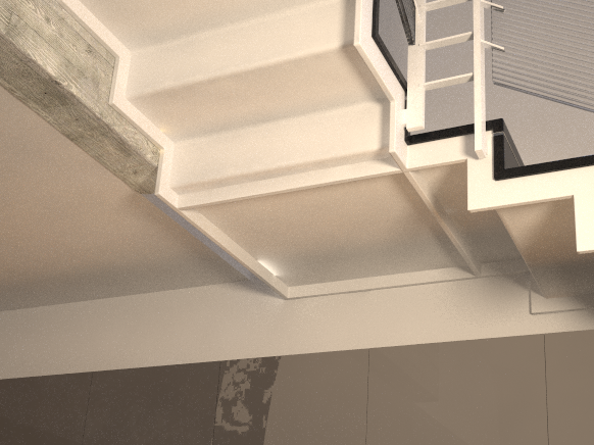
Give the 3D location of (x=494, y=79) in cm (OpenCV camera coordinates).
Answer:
(58, -42, 269)

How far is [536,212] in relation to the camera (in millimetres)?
2705

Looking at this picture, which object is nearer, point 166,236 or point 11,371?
point 166,236

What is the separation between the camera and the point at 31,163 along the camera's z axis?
3113mm

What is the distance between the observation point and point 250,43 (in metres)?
2.76

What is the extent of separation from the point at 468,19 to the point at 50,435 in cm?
250

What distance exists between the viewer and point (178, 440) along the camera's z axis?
333 cm

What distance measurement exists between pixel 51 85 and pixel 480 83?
1250 mm

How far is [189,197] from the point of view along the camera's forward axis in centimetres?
309

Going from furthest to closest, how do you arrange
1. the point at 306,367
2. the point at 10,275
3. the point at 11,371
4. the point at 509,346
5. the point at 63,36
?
the point at 11,371, the point at 10,275, the point at 306,367, the point at 509,346, the point at 63,36

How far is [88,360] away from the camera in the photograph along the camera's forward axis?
4145 millimetres

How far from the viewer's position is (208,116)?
2977mm

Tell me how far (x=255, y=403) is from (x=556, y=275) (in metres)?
1.16

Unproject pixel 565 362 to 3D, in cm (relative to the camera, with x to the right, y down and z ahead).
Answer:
(85, 44, 284)

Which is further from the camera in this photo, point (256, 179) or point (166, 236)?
point (166, 236)

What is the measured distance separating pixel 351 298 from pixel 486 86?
41.5 inches

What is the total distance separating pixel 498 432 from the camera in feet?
9.29

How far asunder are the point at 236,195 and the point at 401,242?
70 centimetres

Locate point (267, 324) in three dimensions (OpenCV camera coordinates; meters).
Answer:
(-0.12, 0.43, 3.81)

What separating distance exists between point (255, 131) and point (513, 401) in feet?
3.97

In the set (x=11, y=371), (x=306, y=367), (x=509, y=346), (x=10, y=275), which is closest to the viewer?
(x=509, y=346)

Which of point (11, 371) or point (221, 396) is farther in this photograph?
point (11, 371)

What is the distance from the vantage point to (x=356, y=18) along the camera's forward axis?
2.55 meters
